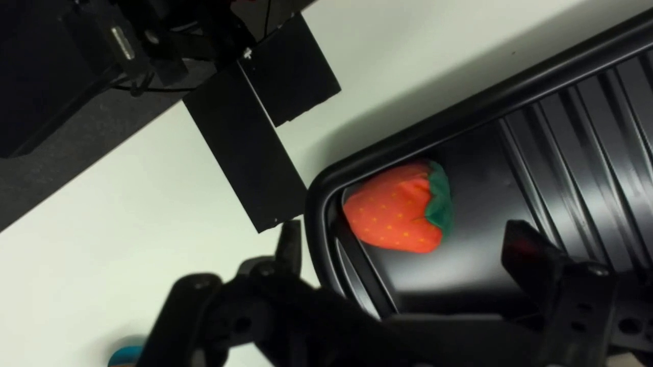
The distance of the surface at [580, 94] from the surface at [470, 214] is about 8.3 centimetres.
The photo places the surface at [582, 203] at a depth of 20.2 centimetres.
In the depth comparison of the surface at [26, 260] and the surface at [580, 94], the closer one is the surface at [580, 94].
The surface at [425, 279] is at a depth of 23.8 centimetres.
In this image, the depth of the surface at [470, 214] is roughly 22.0 centimetres.
